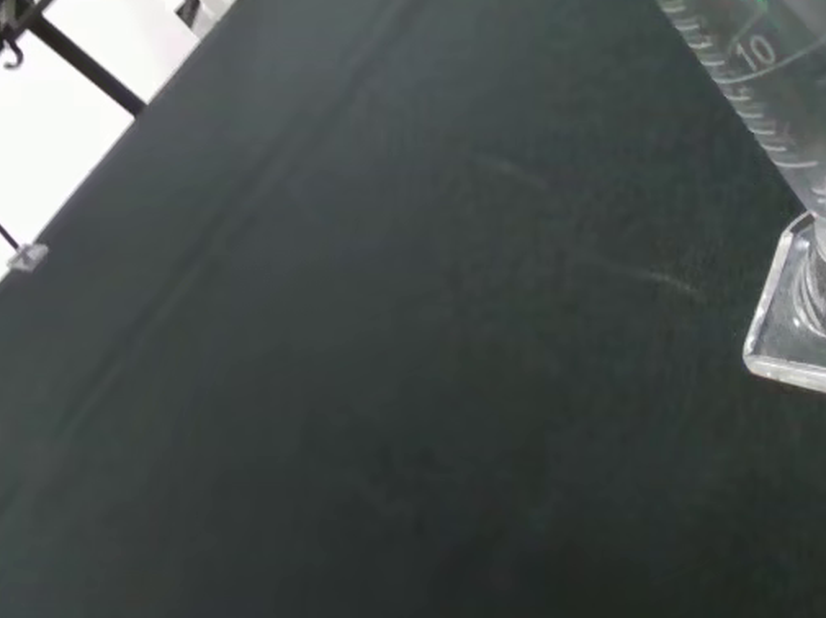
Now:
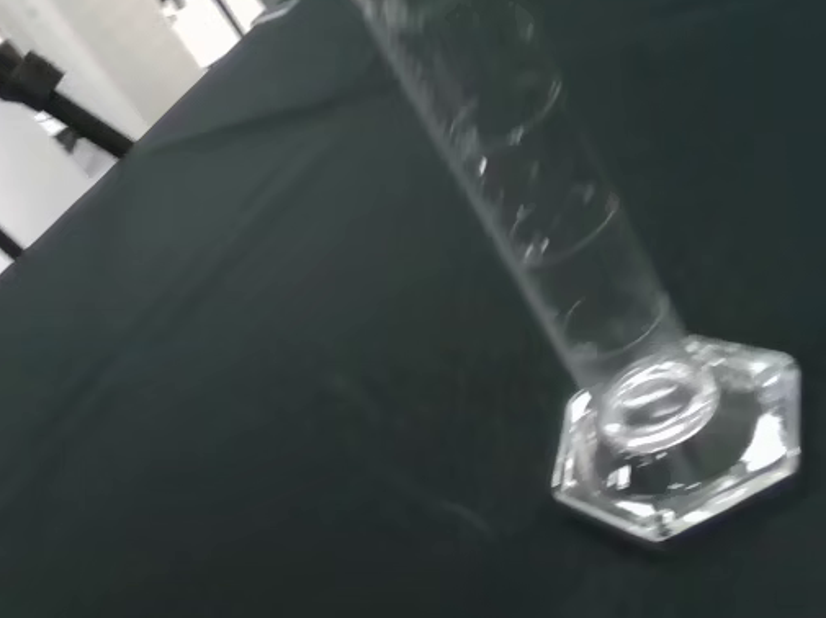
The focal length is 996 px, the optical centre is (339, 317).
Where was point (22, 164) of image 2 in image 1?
[142, 39]
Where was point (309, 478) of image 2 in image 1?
[478, 267]
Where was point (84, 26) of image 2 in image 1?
out of view
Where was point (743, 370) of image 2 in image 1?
out of view
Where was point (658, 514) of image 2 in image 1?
out of view
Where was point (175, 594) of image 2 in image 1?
[343, 393]
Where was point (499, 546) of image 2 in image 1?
[710, 308]
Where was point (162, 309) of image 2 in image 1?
[300, 126]
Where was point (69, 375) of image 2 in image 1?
[211, 202]
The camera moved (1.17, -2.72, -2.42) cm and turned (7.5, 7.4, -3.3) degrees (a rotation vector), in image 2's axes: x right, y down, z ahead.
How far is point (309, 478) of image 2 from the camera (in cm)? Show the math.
Match in image 1: (478, 267)
Lens distortion: small
With the camera's turn undone = (478, 267) rotated by (-7.5, -7.4, 3.3) degrees = (347, 402)
Shift in y = 402 - 478 = -76 px
Pixels from centre = 402 - 317 = 85 px
Depth = (focal length × move down - pixels from centre × move ahead) / shift = (996 × (-2.72) - 85 × (-2.42)) / (-76) = (-2709.12 - (-205.7)) / (-76) = -2503.42 / (-76) = 32.9 cm
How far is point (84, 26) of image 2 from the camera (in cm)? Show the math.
Match in image 1: out of view, so can't triangulate
Estimated depth ≈ 269.8 cm
